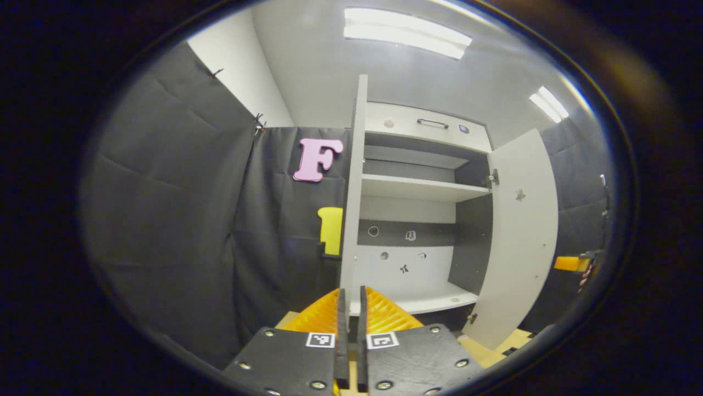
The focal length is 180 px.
The slim bar handle @ [432, 123] — depth (cm)? Number only. 43.8
Is the point at [404, 118] further away from the camera than the point at [279, 83]? Return a boolean. False
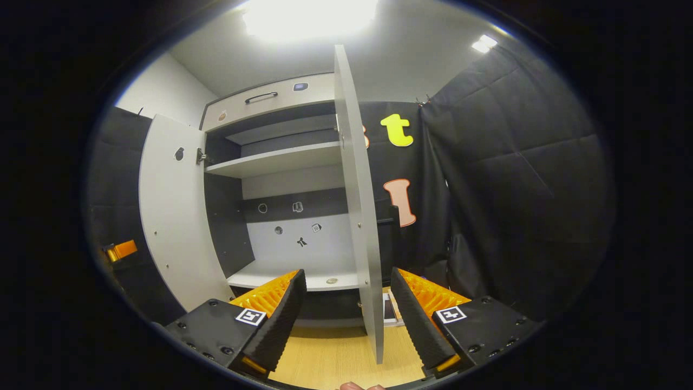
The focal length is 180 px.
The point at [329, 327] — depth (cm)? Number only. 54.9
Is the point at [452, 289] further away from the camera than the point at [297, 167]? Return a boolean. True
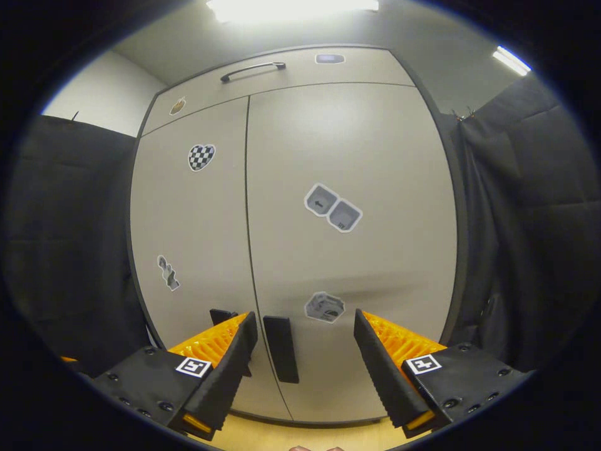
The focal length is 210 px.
The point at [166, 264] — depth (cm)? Number only. 26.4
